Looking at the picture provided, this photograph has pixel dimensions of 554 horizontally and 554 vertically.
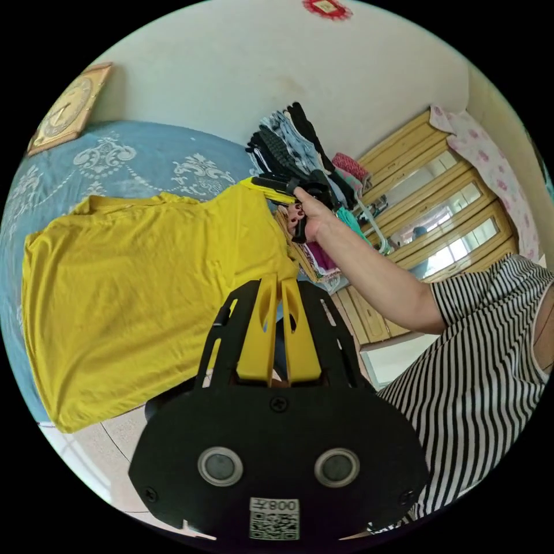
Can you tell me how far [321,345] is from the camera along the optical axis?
7.2 centimetres

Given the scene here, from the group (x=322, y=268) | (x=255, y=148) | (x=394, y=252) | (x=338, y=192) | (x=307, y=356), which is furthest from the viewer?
(x=394, y=252)

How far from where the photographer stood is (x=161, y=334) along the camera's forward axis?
0.778ft

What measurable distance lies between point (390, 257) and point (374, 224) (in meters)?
0.431

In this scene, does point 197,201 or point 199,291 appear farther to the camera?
point 197,201

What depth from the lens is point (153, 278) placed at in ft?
0.882

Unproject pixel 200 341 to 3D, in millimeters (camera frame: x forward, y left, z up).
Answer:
(285, 154, -119)

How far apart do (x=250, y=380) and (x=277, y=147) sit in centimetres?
94.8

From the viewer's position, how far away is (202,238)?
1.262ft

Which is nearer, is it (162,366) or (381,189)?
(162,366)

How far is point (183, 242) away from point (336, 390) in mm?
412

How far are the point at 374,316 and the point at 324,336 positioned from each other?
6.238ft

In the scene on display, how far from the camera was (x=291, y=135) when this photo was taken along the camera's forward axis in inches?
23.53

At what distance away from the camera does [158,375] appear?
0.670ft

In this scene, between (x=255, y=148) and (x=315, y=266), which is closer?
(x=315, y=266)

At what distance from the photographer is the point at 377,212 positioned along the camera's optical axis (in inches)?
57.81

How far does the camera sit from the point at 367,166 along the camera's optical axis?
4.311 ft

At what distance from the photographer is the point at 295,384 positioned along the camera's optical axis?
6.1 cm

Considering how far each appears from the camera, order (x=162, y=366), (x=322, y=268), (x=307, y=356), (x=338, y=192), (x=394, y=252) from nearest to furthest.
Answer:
(x=307, y=356), (x=162, y=366), (x=322, y=268), (x=338, y=192), (x=394, y=252)

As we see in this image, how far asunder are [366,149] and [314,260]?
1.676 meters

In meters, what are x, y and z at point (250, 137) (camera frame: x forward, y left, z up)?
(0.779, 0.181, 0.914)

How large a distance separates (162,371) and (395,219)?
6.377 ft

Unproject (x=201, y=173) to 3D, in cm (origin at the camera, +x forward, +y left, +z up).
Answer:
(49.3, 29.0, 40.3)
